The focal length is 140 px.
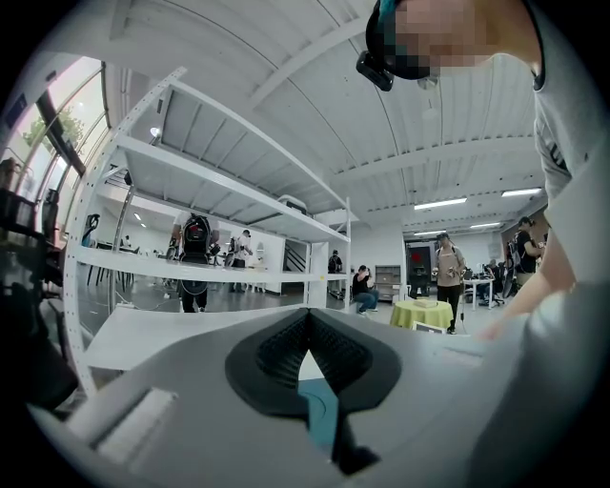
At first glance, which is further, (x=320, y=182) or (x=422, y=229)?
(x=422, y=229)

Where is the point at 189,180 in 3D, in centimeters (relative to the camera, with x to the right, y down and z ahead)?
(-58.0, -29.9, 56.5)

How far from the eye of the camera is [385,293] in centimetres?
400.8

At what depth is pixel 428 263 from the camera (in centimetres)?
433.7

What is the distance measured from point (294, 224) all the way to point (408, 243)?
5531 mm

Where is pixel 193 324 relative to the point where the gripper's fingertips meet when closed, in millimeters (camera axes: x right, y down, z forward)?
(-720, 477, 577)

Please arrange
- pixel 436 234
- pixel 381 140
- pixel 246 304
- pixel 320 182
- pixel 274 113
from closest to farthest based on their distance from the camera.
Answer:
pixel 320 182, pixel 274 113, pixel 381 140, pixel 246 304, pixel 436 234

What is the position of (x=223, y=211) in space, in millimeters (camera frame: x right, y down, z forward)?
(-625, -224, 987)

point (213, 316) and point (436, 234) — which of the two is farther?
point (436, 234)

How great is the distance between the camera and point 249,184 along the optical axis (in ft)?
4.27

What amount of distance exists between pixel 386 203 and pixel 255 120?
11.354ft

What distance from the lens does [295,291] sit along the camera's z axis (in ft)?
14.14

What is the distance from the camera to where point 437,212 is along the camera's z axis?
3400mm

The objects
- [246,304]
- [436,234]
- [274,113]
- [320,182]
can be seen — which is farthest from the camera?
[436,234]

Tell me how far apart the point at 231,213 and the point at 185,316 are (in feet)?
2.73

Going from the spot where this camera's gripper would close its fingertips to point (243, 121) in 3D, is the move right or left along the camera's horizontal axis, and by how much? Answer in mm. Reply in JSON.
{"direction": "left", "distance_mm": 364}

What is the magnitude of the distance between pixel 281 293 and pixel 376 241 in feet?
11.40

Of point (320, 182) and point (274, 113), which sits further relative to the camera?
point (274, 113)

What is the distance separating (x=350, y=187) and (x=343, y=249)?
288.5 cm

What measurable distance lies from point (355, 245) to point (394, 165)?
3409 mm

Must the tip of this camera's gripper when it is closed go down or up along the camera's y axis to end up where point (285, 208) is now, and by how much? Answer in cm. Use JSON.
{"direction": "up", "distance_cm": 25.4}

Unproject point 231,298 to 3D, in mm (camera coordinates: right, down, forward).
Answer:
(-1681, 1308, 2873)

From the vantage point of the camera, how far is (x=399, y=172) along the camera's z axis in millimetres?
2273

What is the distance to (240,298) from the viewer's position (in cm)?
296.8

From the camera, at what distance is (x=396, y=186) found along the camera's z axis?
268.0cm

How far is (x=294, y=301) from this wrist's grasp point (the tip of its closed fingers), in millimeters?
3409

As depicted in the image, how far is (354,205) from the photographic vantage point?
147.27 inches
